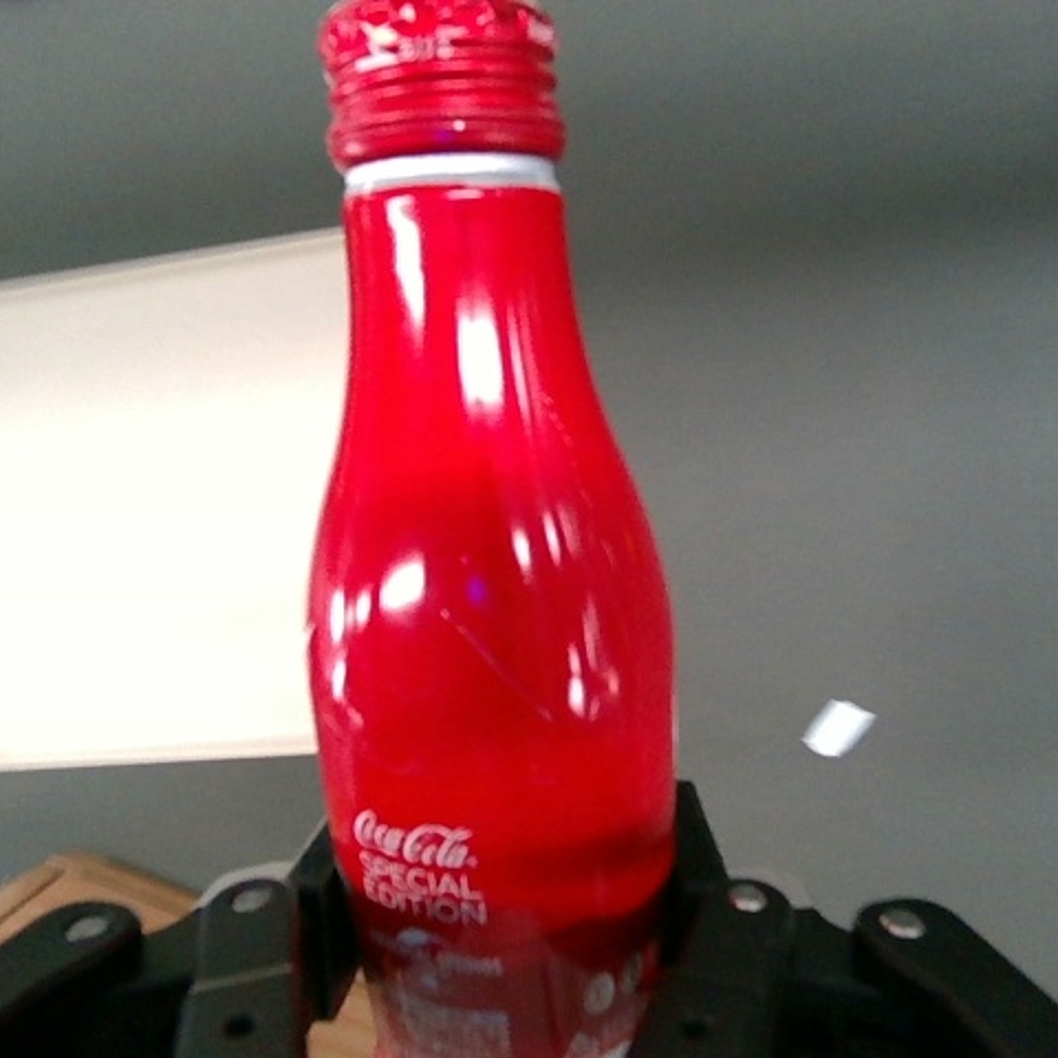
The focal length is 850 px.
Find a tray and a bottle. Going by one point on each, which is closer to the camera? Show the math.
Tray: pixel (93, 530), depth ≈ 46.2 cm
Bottle: pixel (490, 596), depth ≈ 8.9 cm
Compare the depths: 8.9 < 46.2
Closer to the camera: bottle
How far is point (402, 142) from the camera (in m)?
0.087
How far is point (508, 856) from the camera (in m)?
0.095
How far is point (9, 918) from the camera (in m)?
0.451
